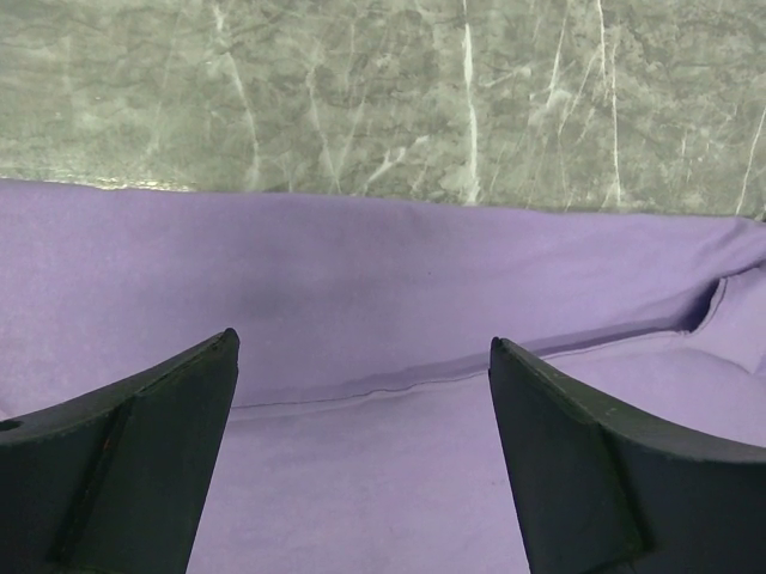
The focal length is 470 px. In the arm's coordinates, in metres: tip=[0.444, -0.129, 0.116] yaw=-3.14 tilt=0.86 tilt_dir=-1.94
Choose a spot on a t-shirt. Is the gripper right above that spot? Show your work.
T-shirt: pixel (365, 305)
Going straight down, the gripper lands at: (295, 306)
Offset right in the picture ≈ 0.038 m
Offset up in the picture ≈ -0.001 m
Picture right, in the arm's axes = (cos(yaw), sin(yaw)) = (cos(-3.14), sin(-3.14)) = (-1.000, -0.002)
Picture up, in the arm's axes = (-sin(yaw), cos(yaw)) = (0.002, -1.000)
Move = offset right * picture right + offset up * picture up = 0.038 * (-1.000, -0.002) + (-0.001) * (0.002, -1.000) = (-0.038, 0.001) m
Target = tip + move = (0.444, -0.129) + (-0.038, 0.001) = (0.406, -0.128) m
Length of the move = sqrt((-0.038)^2 + 0.001^2) = 0.038 m
Lined up (within 0.02 m)? 0.038 >= 0.02, so no
